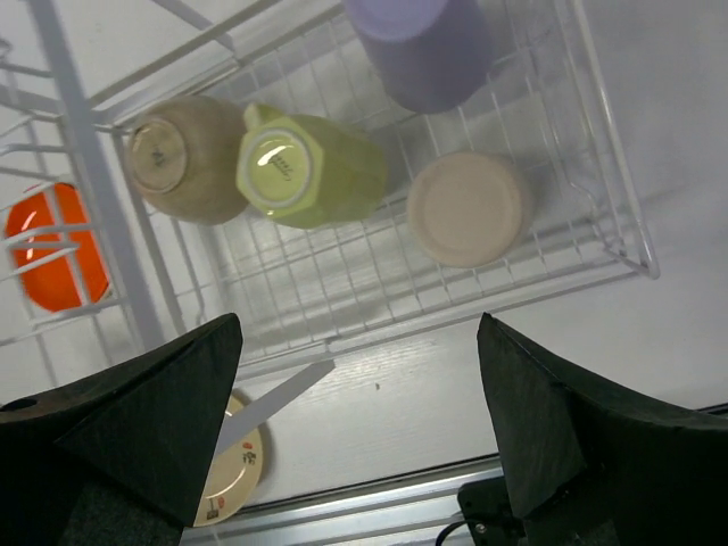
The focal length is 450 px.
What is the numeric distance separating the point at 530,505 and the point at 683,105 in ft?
1.207

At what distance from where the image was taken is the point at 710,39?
13.11 inches

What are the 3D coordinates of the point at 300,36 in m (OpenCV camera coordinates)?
(-0.068, -0.220, 0.418)

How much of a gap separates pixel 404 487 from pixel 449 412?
0.320ft

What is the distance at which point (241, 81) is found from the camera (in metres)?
0.439

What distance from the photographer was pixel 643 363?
37.9 cm

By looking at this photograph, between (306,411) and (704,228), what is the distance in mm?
401

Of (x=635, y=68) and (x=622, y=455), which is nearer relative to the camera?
(x=622, y=455)

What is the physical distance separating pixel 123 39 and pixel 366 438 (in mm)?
497

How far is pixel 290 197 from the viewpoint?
0.275 m

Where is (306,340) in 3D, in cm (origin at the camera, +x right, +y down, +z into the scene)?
(-6.9, 7.2, 46.4)

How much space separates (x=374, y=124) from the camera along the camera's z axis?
1.348ft

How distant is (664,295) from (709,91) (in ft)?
0.526

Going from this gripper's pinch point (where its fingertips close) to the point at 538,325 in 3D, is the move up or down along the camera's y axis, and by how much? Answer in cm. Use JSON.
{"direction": "down", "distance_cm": 3.0}

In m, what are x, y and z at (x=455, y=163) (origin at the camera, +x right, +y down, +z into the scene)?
(0.042, -0.055, 0.229)

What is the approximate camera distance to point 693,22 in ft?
1.096

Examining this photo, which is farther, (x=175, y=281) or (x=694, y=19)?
(x=175, y=281)

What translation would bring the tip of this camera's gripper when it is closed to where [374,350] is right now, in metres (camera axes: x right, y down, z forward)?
(0.007, 0.061, 0.296)

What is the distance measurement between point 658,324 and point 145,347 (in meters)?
0.382

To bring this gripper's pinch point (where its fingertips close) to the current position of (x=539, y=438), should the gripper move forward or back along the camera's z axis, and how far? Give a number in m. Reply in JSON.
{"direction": "back", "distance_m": 0.056}

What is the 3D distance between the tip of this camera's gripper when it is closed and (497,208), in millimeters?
113

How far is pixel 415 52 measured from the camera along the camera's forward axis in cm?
24.1

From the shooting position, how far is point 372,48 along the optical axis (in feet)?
0.803

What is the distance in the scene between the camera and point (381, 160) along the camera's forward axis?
14.32 inches

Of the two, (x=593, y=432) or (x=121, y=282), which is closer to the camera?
(x=593, y=432)

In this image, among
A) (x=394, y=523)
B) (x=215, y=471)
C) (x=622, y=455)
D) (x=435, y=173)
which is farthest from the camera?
(x=215, y=471)

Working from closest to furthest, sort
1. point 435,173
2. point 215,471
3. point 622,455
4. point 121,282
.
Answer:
point 622,455, point 121,282, point 435,173, point 215,471
